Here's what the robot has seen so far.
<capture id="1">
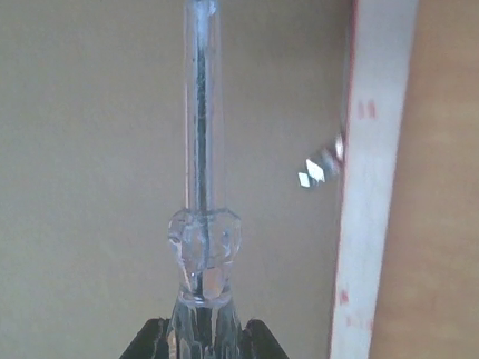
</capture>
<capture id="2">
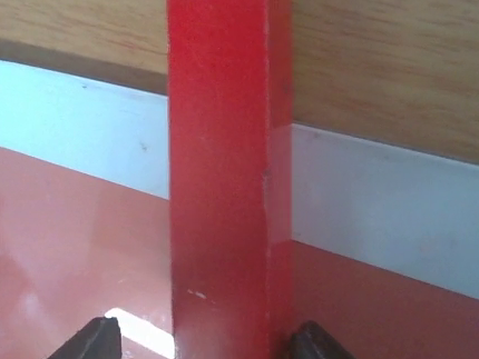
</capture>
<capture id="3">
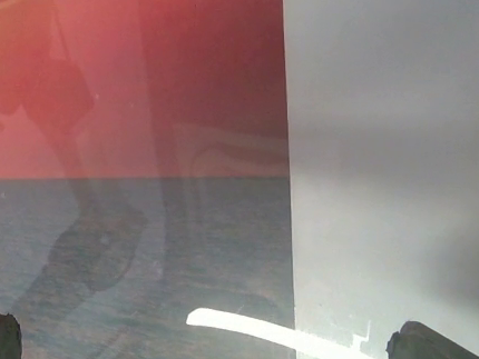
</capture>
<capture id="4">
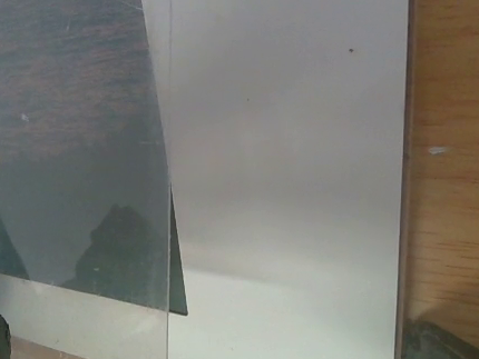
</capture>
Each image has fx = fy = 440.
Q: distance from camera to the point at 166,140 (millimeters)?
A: 107
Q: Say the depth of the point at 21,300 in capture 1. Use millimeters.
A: 230
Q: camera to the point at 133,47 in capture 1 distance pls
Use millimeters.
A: 154
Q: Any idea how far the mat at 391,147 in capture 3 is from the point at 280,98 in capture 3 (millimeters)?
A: 34
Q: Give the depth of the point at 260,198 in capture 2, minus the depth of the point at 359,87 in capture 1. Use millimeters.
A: -64
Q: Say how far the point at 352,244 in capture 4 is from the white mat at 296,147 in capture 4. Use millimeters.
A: 24
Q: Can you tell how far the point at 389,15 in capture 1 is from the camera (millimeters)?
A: 138
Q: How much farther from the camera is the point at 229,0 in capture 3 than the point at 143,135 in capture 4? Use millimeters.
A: 26
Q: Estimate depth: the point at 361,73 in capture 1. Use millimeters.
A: 146
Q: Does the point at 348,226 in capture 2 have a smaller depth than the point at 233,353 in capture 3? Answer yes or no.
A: yes
